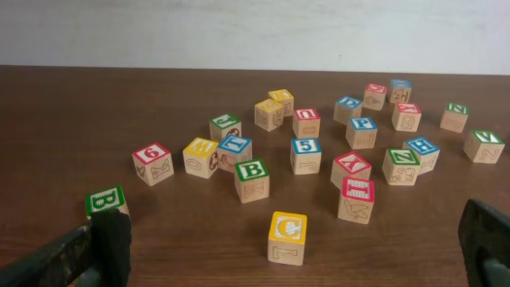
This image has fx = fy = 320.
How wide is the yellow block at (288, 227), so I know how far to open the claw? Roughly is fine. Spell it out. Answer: three centimetres
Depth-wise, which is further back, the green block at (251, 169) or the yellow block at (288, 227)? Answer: the green block
